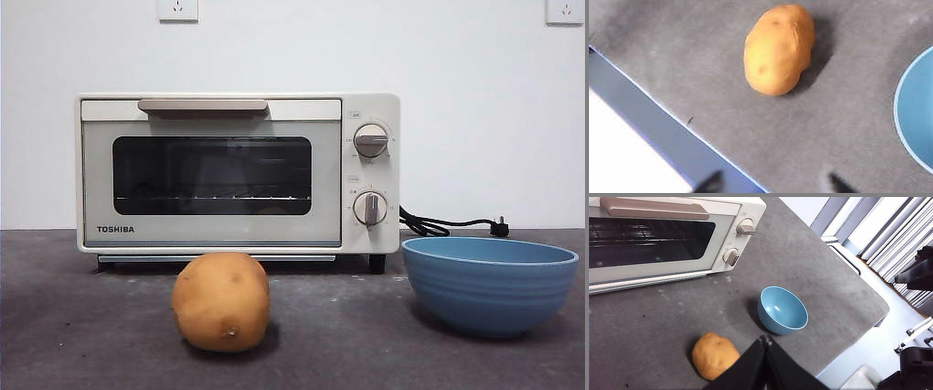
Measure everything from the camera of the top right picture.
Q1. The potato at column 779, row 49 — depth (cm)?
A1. 40.0cm

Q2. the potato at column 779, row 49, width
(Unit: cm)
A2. 6.6cm

